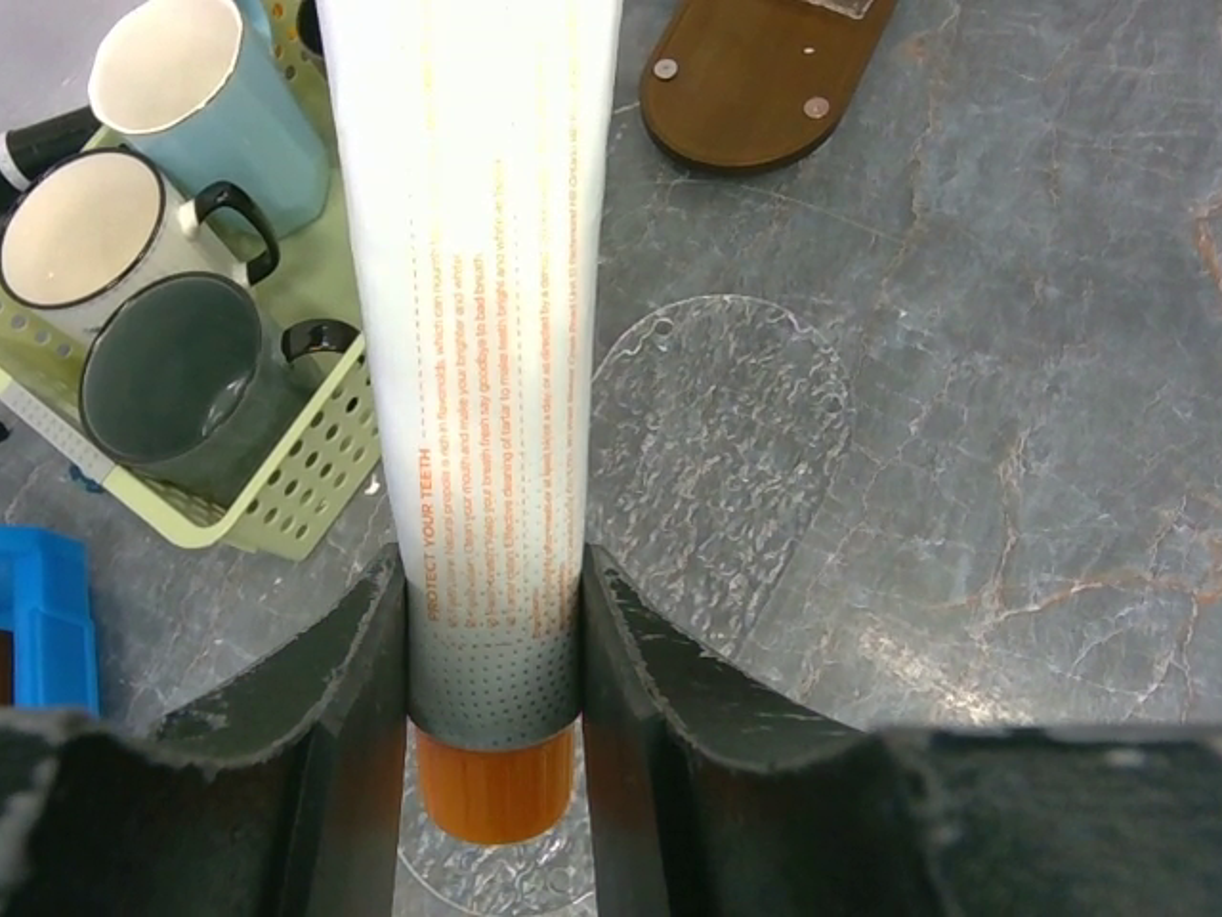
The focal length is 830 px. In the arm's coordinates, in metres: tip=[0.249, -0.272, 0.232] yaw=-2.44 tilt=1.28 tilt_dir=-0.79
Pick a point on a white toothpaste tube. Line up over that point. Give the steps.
White toothpaste tube: pixel (485, 383)
Where the gripper would land: (498, 564)
Offset right in the picture: about 0.010 m
Offset up in the picture: about 0.014 m
Picture right, in the arm's axes = (cos(yaw), sin(yaw)) = (cos(-2.44), sin(-2.44)) = (-0.764, -0.645)
Picture up, in the arm's axes = (-sin(yaw), cos(yaw)) = (0.645, -0.764)
Move = offset right * picture right + offset up * picture up = 0.010 * (-0.764, -0.645) + 0.014 * (0.645, -0.764) = (0.001, -0.017) m
Target = tip + move = (0.249, -0.272) + (0.001, -0.017) = (0.250, -0.289) m
Distance to move = sqrt(0.001^2 + (-0.017)^2) = 0.017 m
Lined up to begin with (within 0.02 m)? 0.017 < 0.02, so yes
